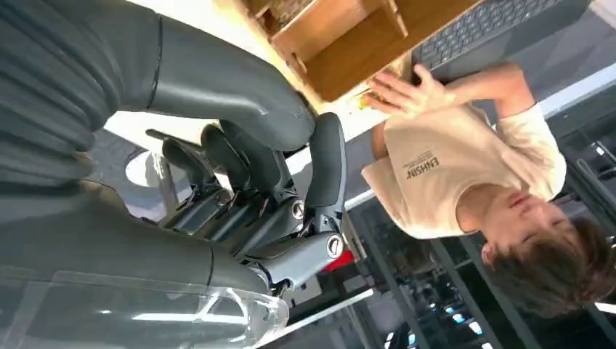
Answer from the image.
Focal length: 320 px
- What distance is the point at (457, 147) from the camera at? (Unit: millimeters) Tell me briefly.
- Roughly 817 millimeters from the viewpoint.
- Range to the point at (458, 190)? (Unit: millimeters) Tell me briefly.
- Roughly 777 millimeters from the viewpoint.
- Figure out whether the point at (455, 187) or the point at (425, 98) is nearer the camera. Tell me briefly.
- The point at (425, 98) is in front.
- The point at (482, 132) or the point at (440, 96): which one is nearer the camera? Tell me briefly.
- The point at (440, 96), I think.
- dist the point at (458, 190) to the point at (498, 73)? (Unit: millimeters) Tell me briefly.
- approx 285 millimeters
